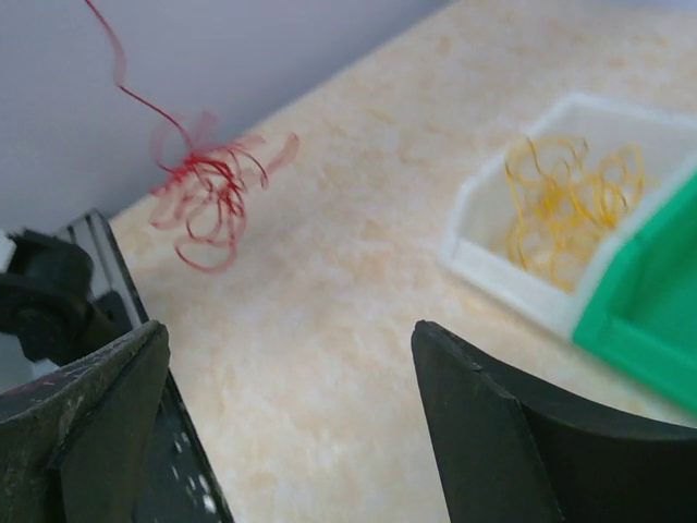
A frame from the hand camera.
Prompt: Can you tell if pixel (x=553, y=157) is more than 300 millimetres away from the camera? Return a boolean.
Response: true

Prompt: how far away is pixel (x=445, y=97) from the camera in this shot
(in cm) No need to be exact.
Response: 61 centimetres

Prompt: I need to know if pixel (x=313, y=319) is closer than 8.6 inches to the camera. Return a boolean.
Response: false

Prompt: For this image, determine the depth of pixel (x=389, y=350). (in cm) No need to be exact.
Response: 39 centimetres

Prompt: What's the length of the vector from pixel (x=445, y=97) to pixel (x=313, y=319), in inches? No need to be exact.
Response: 14 inches

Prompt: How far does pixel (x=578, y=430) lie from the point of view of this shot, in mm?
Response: 67 millimetres

